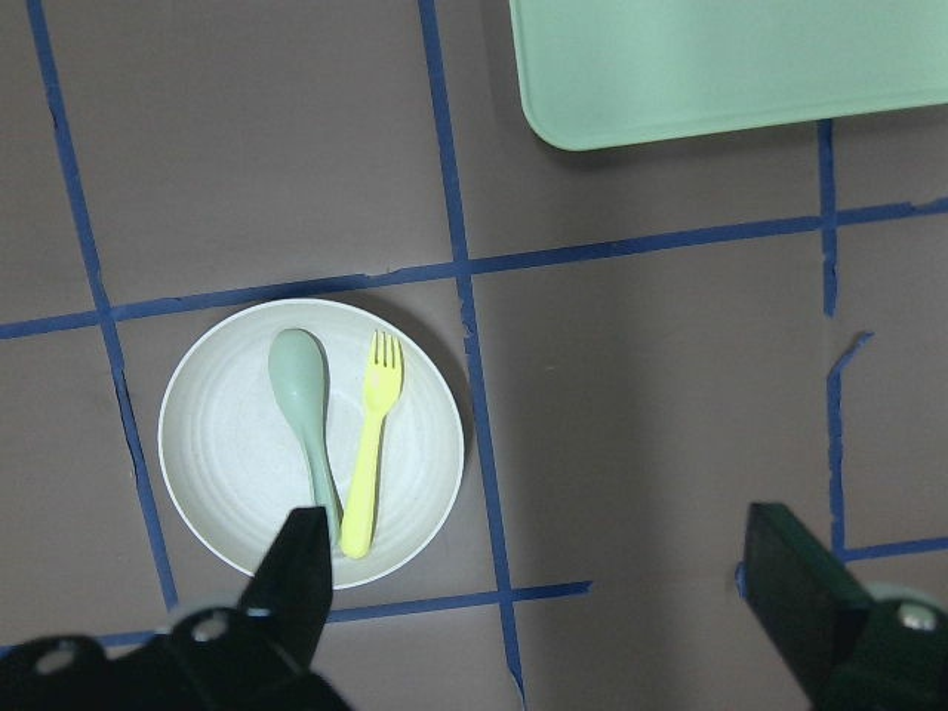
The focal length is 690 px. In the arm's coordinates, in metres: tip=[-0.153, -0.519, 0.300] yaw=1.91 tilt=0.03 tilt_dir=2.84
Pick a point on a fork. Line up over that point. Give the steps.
Fork: at (387, 369)
Spot straight below the gripper: (505, 329)
Offset right in the image ≈ -0.077 m
Offset up in the image ≈ -0.024 m
Image right, in the arm's axes = (cos(yaw), sin(yaw)) = (cos(1.91), sin(1.91)) = (-0.333, 0.943)
Image up, in the arm's axes = (-sin(yaw), cos(yaw)) = (-0.943, -0.333)
Move = offset right × image right + offset up × image up = -0.077 × (-0.333, 0.943) + (-0.024) × (-0.943, -0.333) = (0.048, -0.065) m
Goal = tip + move = (-0.153, -0.519) + (0.048, -0.065) = (-0.105, -0.584) m
Length of the move = √(0.048² + (-0.065)²) = 0.081 m
Lined up before moving (within 0.02 m)? 0.081 ≥ 0.02, so no
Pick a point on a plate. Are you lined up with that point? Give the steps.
Plate: at (234, 474)
Spot straight below the gripper: (505, 329)
Offset right in the image ≈ -0.185 m
Offset up in the image ≈ -0.097 m
Image right, in the arm's axes = (cos(yaw), sin(yaw)) = (cos(1.91), sin(1.91)) = (-0.333, 0.943)
Image up, in the arm's axes = (-sin(yaw), cos(yaw)) = (-0.943, -0.333)
Move = offset right × image right + offset up × image up = -0.185 × (-0.333, 0.943) + (-0.097) × (-0.943, -0.333) = (0.153, -0.142) m
Goal = tip + move = (-0.153, -0.519) + (0.153, -0.142) = (0.000, -0.661) m
Length of the move = √(0.153² + (-0.142)²) = 0.209 m
Lined up (within 0.02 m)? 0.209 ≥ 0.02, so no
